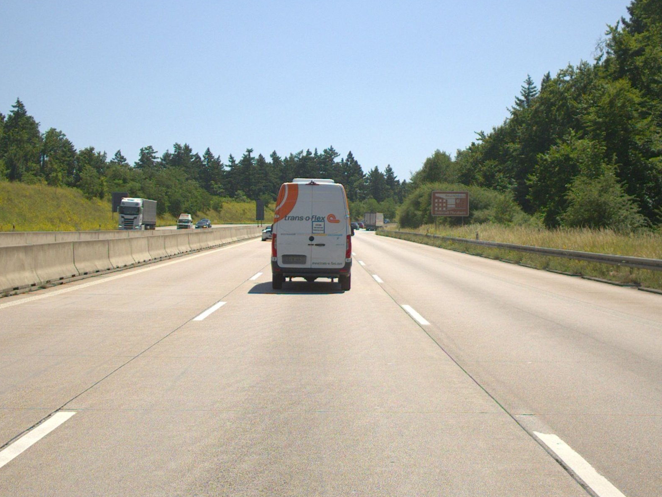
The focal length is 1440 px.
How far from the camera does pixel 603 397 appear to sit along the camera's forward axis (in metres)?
13.5

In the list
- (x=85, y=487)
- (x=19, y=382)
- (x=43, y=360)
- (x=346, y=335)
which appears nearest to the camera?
(x=85, y=487)

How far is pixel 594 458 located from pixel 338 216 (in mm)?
23502

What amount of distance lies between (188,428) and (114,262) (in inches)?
1399

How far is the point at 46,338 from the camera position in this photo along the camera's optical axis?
19.2m

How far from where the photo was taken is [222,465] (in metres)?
9.33

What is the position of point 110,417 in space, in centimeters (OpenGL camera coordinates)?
(-176, -134, -1153)

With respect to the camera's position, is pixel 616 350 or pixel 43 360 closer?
pixel 43 360

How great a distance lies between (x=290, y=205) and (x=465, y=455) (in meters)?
23.5

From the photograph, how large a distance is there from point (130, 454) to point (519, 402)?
4.56m

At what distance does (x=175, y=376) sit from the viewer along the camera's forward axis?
48.6ft

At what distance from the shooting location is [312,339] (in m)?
19.9

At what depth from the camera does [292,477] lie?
8878 mm

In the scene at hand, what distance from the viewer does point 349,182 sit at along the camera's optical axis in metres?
33.3

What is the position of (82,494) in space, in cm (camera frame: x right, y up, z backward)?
(-141, -139, -819)

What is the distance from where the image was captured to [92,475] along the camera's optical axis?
8895mm

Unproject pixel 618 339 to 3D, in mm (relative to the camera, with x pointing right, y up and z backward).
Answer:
(4166, -1311, -20853)

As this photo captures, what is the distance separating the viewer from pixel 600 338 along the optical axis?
21.0m

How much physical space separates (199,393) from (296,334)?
740 cm

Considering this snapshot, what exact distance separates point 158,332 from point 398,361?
483 centimetres

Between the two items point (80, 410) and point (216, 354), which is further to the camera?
point (216, 354)

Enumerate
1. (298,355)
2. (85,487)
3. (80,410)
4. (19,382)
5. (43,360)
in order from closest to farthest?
(85,487)
(80,410)
(19,382)
(43,360)
(298,355)

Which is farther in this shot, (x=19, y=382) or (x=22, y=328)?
(x=22, y=328)
